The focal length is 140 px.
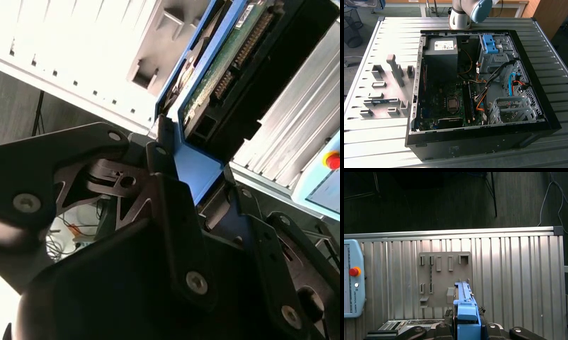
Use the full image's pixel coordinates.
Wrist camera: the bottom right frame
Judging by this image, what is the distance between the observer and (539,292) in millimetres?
553

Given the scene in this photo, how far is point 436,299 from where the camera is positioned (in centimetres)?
54.4

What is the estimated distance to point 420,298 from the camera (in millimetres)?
547

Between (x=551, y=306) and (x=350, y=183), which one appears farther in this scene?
(x=350, y=183)

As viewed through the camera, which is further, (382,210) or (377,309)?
(382,210)

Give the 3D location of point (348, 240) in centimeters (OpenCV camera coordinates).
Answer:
(-40.2, -6.3, 51.4)

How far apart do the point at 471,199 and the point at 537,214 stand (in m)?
0.676

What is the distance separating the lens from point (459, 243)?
557 mm

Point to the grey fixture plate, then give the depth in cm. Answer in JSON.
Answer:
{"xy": [443, 273], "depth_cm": 54.4}

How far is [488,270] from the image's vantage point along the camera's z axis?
1.820 ft

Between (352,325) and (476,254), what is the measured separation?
579 mm

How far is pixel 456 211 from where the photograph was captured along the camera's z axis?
1.376 m

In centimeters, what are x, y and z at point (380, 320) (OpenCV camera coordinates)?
(-30.6, 25.4, 55.3)

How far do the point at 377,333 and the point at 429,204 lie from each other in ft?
4.045

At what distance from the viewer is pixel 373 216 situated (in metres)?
1.388

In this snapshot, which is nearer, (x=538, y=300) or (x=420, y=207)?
(x=538, y=300)

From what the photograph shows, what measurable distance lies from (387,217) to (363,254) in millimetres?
973

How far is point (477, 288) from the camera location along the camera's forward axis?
0.554m
